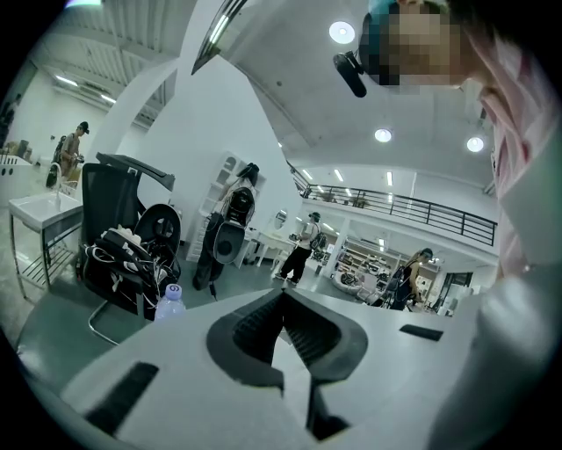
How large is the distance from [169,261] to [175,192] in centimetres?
165.0

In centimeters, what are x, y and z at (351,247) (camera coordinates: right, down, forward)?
(292.9, 96.7, 502.4)

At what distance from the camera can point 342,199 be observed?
540.4 centimetres

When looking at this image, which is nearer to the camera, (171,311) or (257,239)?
(171,311)

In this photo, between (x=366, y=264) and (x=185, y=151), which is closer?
(x=185, y=151)

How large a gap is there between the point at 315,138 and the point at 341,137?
119.7cm

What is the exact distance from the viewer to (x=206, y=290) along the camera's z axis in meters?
1.36

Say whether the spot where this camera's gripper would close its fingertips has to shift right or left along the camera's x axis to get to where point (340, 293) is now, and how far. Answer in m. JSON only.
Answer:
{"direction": "right", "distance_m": 1.580}

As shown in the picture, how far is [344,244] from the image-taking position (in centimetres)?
466.2

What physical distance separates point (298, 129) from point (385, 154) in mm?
3844

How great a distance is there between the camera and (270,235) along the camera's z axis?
308.8 cm

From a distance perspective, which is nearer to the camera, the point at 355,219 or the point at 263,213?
the point at 263,213

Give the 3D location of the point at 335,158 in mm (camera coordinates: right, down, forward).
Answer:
(2600, -3077, 5586)

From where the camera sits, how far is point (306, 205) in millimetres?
5627

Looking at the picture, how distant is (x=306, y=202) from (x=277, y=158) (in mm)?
2992

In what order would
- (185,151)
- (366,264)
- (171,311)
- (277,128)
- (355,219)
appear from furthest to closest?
(277,128) > (355,219) > (366,264) > (185,151) > (171,311)

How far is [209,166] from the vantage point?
202.7 centimetres

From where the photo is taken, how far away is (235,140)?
217.8 cm

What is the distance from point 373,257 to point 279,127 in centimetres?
670.0

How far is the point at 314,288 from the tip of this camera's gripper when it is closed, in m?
3.33

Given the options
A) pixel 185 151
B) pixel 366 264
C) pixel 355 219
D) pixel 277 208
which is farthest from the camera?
pixel 355 219

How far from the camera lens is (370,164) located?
4871 mm

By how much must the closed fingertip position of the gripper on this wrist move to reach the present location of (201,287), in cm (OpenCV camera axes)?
(-93.5, 69.8, 122.0)

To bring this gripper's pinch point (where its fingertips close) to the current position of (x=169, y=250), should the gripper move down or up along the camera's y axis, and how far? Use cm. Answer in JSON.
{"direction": "down", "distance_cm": 10.3}

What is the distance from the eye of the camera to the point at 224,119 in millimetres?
1916

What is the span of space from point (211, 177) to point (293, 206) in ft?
7.78

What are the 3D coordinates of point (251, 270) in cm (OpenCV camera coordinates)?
(-58.9, 94.4, 257.7)
